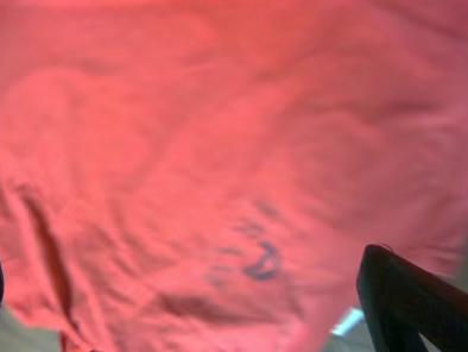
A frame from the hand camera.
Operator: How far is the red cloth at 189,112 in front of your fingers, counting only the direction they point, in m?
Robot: ~0.27 meters
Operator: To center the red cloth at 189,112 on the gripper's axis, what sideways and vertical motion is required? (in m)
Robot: 0.01 meters to the right; 0.06 meters down
